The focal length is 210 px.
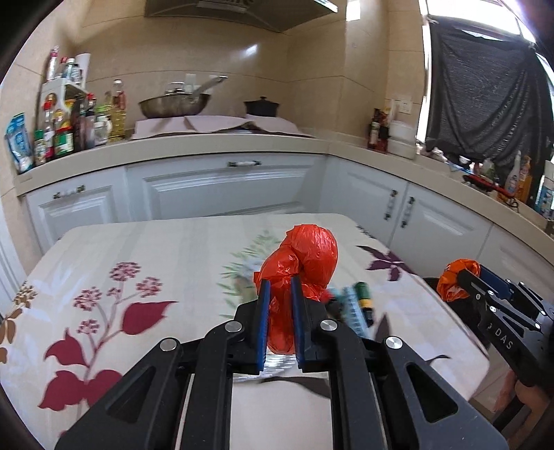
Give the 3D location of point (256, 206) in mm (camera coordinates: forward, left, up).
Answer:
(805, 92, 99)

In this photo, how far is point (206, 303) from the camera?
0.825ft

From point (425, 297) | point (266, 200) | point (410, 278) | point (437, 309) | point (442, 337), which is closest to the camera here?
point (442, 337)

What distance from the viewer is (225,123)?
65.0 cm

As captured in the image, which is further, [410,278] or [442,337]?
[410,278]

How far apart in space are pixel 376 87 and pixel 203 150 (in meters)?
1.08

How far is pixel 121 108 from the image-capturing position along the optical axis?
0.57m

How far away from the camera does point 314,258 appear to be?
126mm

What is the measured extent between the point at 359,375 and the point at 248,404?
15.9cm

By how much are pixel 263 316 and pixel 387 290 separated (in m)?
0.29

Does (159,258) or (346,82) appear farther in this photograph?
(346,82)

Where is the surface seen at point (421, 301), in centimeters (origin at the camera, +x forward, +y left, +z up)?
(27.9, -23.1, -11.3)

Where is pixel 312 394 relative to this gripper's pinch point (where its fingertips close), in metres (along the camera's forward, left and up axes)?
(0.029, -0.031, -0.121)

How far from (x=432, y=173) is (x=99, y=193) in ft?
3.31

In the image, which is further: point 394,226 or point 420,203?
point 394,226

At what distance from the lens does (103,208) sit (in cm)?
46.1

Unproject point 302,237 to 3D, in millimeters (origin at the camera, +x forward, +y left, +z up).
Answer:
(134, -14, -3)

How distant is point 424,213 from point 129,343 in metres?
0.81

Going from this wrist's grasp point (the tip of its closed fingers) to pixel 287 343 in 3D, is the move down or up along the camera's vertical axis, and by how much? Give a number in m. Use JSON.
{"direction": "down", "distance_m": 0.026}

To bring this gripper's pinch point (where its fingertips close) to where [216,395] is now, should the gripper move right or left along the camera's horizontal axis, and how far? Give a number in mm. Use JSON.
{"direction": "left", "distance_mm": 16}

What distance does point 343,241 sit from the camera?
0.43m

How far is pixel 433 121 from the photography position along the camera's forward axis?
908 mm

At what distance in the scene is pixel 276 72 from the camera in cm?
108.6

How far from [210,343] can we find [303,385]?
16.1 cm

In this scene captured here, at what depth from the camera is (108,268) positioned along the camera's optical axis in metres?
0.27

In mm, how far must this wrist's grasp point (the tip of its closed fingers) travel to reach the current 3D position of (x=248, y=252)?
241

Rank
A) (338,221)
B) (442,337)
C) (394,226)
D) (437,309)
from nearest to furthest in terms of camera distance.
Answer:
(442,337) → (437,309) → (338,221) → (394,226)
